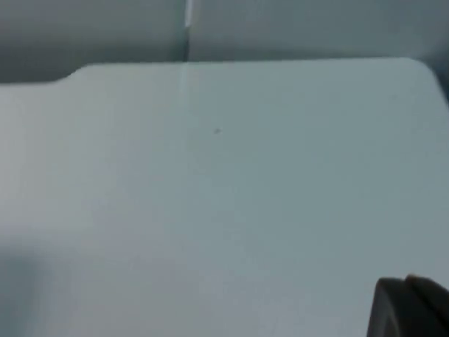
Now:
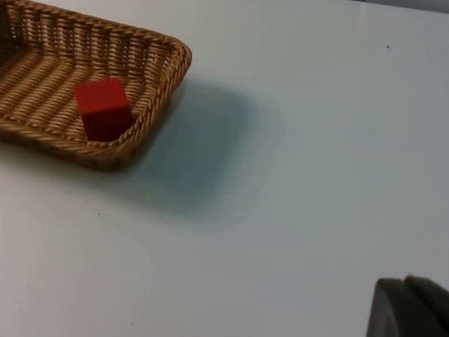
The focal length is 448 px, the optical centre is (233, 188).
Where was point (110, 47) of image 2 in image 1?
out of view
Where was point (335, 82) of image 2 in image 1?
[149, 235]
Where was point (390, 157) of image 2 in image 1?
[226, 332]
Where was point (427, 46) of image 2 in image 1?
[241, 148]
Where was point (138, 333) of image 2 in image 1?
out of view
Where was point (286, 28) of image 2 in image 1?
[78, 166]
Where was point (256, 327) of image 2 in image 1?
out of view
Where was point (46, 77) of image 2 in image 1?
out of view
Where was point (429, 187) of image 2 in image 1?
out of view
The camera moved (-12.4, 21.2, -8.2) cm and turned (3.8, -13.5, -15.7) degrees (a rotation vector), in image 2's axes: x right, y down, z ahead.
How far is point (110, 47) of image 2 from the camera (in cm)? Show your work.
Match in image 1: out of view, so can't triangulate
Depth ≈ 55.2 cm
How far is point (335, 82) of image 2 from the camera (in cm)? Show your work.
Match in image 1: (149, 235)
Lens distortion: small
With the camera's turn undone = (149, 235) rotated by (-3.8, 13.5, 15.7) degrees = (241, 254)
Disparity in y = 254 − 82 = 172 px
Pixels from centre = 254 − 188 = 66 px
Depth = (focal length × move down − pixels from centre × move ahead) / disparity = (448 × 21.2 − 66 × (-8.2)) / 172 = (9497.6 − (-541.2)) / 172 = 10038.8 / 172 = 58.4 cm
